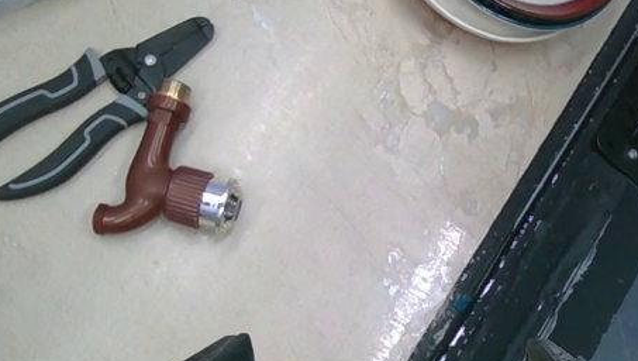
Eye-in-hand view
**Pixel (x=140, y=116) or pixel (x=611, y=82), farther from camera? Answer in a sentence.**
Of pixel (x=140, y=116) and pixel (x=611, y=82), the one with the larger depth is pixel (x=611, y=82).

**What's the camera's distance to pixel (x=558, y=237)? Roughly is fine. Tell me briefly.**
The distance between the lens and pixel (x=558, y=237) is 48 cm.

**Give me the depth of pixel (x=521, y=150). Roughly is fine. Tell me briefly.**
Pixel (x=521, y=150) has a depth from the camera of 49 cm.

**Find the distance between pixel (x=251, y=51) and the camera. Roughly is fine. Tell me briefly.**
Along the camera's viewing axis, pixel (x=251, y=51) is 46 cm out.

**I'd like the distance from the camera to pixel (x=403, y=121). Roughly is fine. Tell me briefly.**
The depth of pixel (x=403, y=121) is 48 cm.

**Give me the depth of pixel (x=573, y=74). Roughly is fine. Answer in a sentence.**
The distance between the camera and pixel (x=573, y=74) comes out to 52 cm.

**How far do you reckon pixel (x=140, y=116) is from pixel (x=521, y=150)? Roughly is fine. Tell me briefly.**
Going straight from pixel (x=140, y=116) to pixel (x=521, y=150) covers 29 cm.

